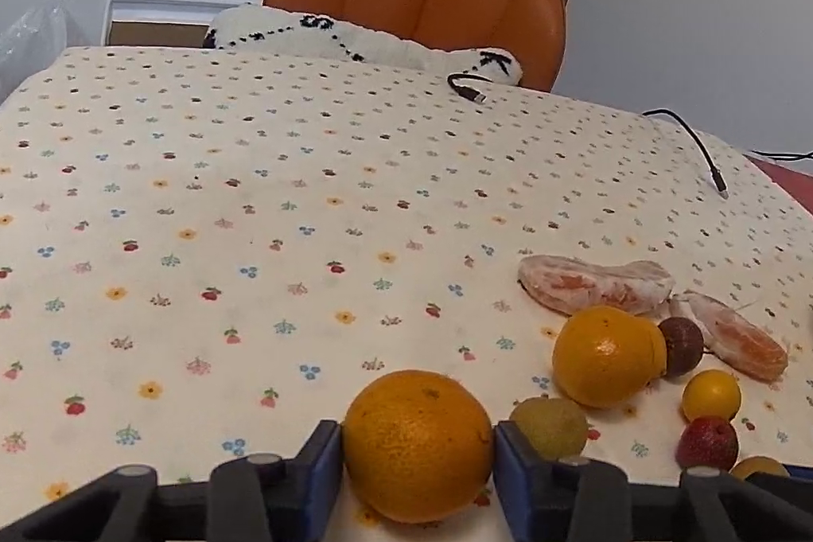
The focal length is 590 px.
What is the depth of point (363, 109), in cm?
40.7
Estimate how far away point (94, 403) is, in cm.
16.3
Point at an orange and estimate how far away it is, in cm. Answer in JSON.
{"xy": [417, 435], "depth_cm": 14.1}
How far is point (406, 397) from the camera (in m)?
0.149
